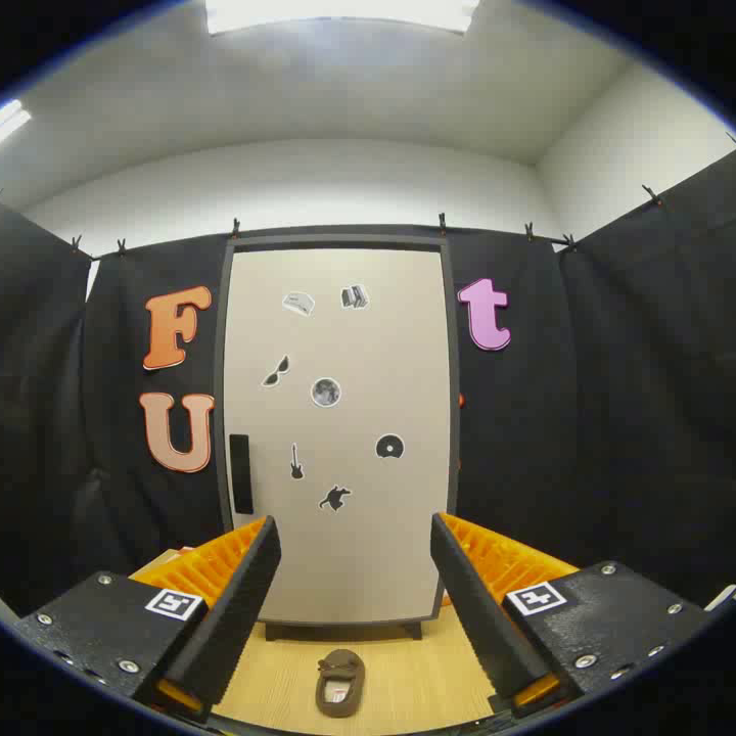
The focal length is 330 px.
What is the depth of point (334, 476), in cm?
48.6
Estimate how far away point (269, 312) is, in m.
0.503
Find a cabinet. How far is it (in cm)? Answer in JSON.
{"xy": [338, 428], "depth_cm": 49.1}
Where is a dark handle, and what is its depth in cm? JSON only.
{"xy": [240, 473], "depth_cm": 46.8}
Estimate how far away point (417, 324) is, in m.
0.504
